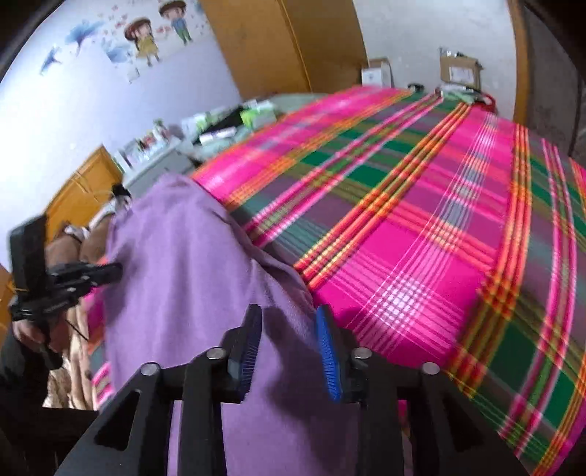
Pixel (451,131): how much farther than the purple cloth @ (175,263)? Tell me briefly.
5.4 centimetres, approximately.
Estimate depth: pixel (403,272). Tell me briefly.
Close to 14.6 centimetres.
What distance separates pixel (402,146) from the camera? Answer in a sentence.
It's 23.9 centimetres away.
